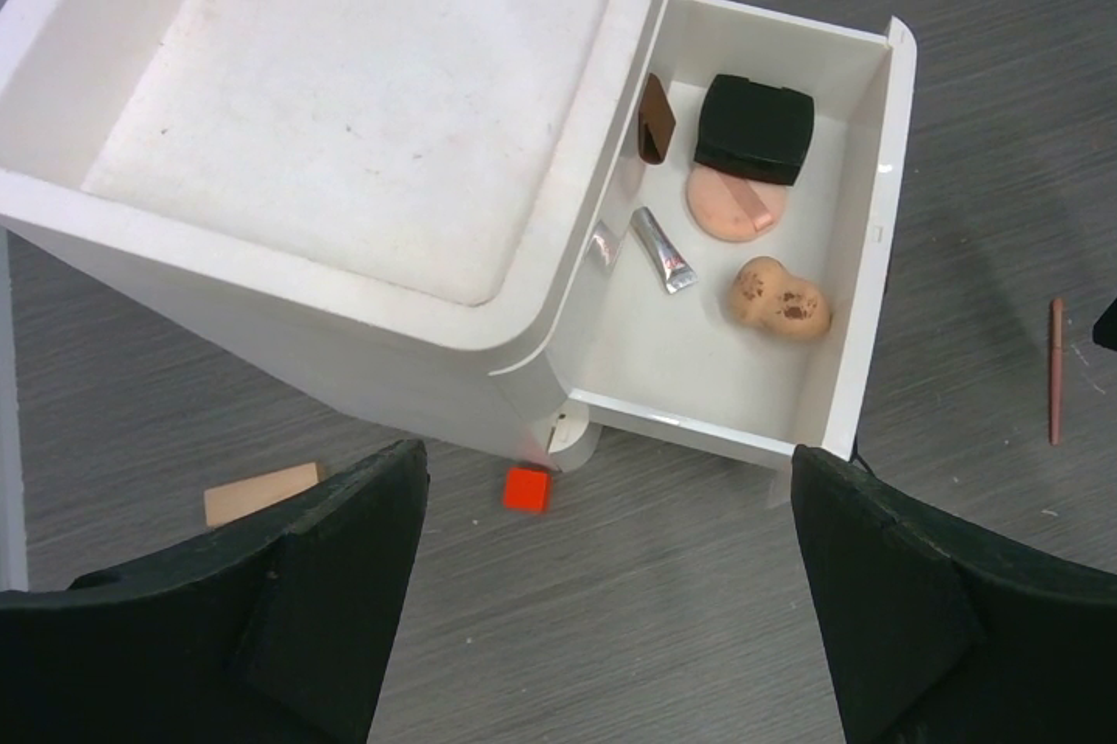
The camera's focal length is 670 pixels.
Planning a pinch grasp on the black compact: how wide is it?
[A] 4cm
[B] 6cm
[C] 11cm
B
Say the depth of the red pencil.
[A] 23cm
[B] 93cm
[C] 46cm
C
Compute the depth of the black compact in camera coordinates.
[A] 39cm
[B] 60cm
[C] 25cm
A
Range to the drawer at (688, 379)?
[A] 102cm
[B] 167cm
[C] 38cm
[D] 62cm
C
